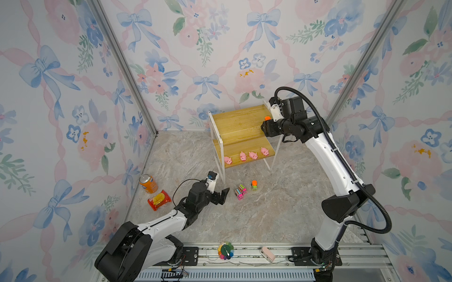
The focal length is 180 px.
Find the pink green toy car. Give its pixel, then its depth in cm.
(242, 188), 92.7 cm
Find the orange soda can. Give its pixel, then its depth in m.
(147, 181), 0.862 m
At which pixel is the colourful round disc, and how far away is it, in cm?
(225, 251), 76.0 cm
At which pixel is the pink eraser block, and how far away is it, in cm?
(264, 251), 74.1 cm
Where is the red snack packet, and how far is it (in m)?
(161, 198), 0.902 m
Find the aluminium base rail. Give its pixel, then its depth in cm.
(247, 263), 74.1 cm
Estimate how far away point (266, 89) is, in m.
1.017
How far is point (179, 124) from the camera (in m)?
1.214
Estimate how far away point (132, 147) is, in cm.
99.8
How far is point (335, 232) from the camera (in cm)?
57.1
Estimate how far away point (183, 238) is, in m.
0.806
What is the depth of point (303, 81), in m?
0.980
